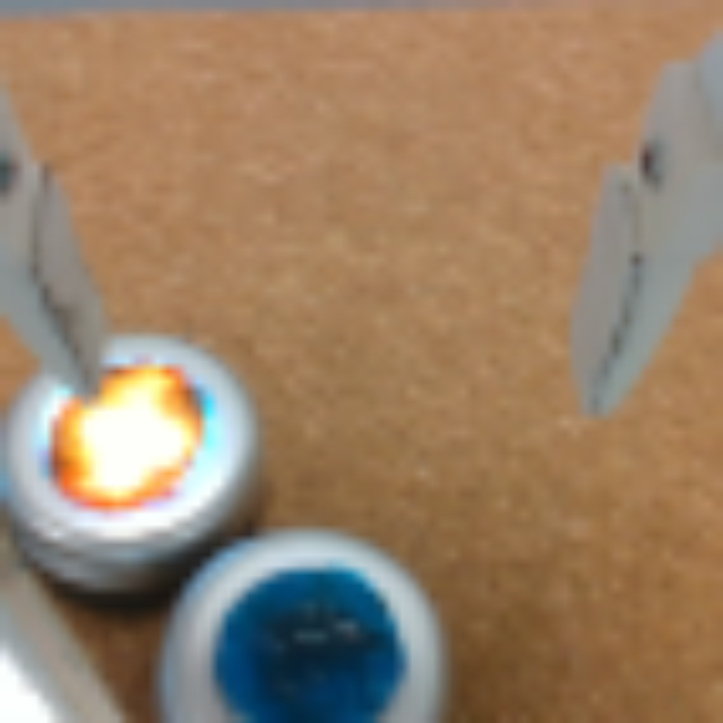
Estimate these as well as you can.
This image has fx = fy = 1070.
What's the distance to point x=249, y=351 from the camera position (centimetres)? 34.0 cm
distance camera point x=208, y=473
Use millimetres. 276 mm
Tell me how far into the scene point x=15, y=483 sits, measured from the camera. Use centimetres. 27.1 cm
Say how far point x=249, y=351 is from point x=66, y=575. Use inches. 3.7 in
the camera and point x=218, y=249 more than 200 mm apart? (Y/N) Y
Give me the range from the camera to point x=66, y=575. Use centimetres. 27.8 cm
